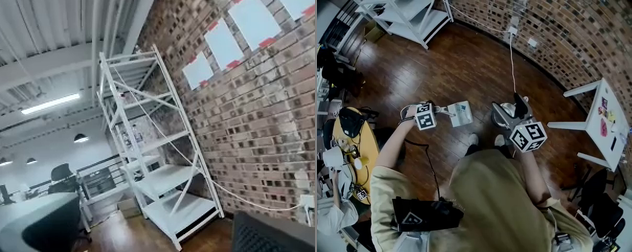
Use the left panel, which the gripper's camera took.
[request] The surface at (291, 177) and the surface at (291, 42): which of them is farther from the lens?
[reply] The surface at (291, 177).
[request] How far back from the surface at (143, 82) is the surface at (32, 156) along the optical axis?
[reply] 7.7 ft.
[request] The surface at (143, 82) and the surface at (164, 71): distance?
[reply] 2.1 ft.
